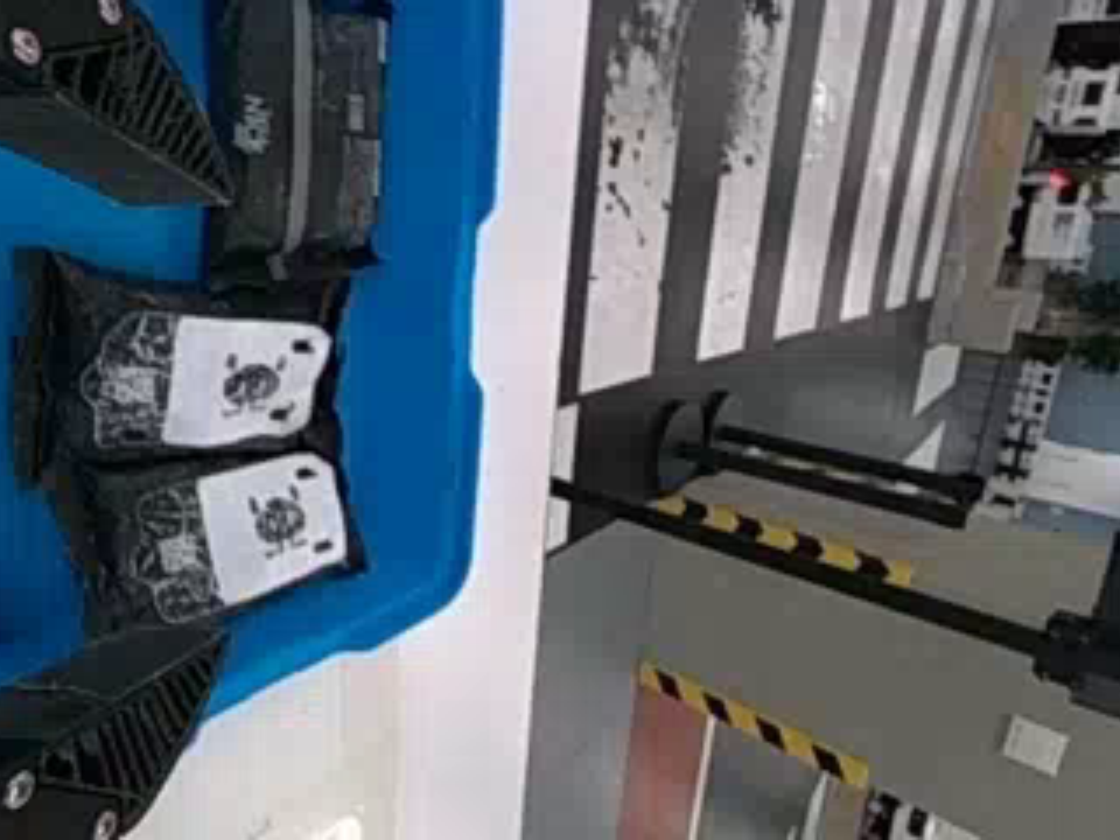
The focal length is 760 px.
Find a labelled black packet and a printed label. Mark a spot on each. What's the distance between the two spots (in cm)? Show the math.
Labelled black packet: at (197, 533), depth ≈ 31.5 cm
Printed label: at (271, 505), depth ≈ 33.7 cm
Offset across the image ≈ 2.6 cm
Depth offset = 33.7 − 31.5 = 2.2 cm
Distance = √(offset across the image² + depth offset²) = √(2.6² + 2.2²) = 3.4 cm
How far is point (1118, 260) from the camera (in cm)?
1023.6
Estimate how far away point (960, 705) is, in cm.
210.3
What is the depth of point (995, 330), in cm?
615.4
